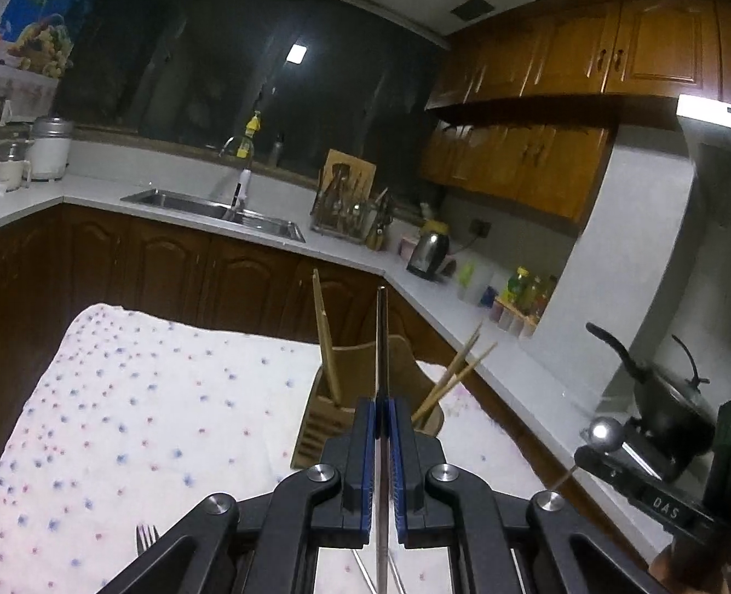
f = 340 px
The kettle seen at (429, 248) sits 1.6 m from the camera.
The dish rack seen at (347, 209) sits 1.7 m from the camera.
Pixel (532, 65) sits 1.1 m from the camera.
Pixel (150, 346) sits 0.5 m from the camera.
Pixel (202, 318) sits 1.3 m from the camera.
